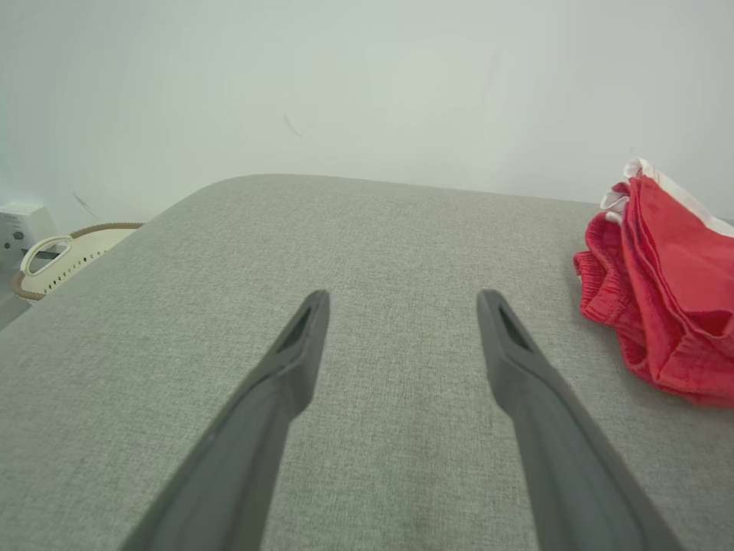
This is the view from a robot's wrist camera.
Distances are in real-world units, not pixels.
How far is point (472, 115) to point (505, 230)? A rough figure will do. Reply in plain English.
Around 28 centimetres, point to point.
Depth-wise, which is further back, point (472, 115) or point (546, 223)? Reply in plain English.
Point (472, 115), it's more distant.
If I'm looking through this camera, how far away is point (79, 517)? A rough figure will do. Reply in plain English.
The depth is 15 centimetres.
